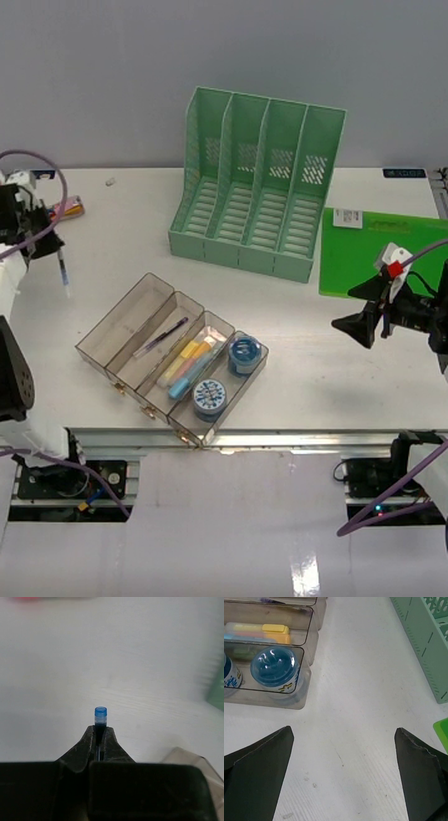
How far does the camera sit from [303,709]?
0.359 metres

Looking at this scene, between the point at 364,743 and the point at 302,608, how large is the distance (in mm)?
240

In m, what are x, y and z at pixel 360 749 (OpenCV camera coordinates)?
(0.036, 0.060, 0.326)

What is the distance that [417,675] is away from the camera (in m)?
0.364

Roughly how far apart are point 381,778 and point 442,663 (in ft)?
0.598

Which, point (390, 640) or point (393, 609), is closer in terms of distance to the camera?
point (390, 640)

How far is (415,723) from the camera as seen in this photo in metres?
0.333

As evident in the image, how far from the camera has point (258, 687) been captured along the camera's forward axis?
38.0 centimetres

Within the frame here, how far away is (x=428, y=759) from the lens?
88 mm

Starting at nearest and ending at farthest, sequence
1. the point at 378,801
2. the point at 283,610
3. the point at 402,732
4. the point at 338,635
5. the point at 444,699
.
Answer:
the point at 402,732 < the point at 378,801 < the point at 444,699 < the point at 283,610 < the point at 338,635

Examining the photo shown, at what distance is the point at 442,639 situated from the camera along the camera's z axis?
282 millimetres

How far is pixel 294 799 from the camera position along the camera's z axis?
1.013 feet

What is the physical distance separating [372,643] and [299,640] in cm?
13.4

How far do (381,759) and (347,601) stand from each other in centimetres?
31.6

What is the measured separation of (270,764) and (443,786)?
0.081m

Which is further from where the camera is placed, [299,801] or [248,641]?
[248,641]

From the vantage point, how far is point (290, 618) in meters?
0.394

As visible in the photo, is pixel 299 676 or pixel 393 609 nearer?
pixel 299 676

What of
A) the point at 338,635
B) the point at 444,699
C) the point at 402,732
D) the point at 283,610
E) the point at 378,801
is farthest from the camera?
the point at 338,635

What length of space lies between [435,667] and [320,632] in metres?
0.217

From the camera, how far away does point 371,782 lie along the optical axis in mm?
307

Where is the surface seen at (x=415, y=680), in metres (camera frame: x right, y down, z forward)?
(0.134, -0.048, 0.360)

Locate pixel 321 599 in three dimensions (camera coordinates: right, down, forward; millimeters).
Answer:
(-26, -194, 393)
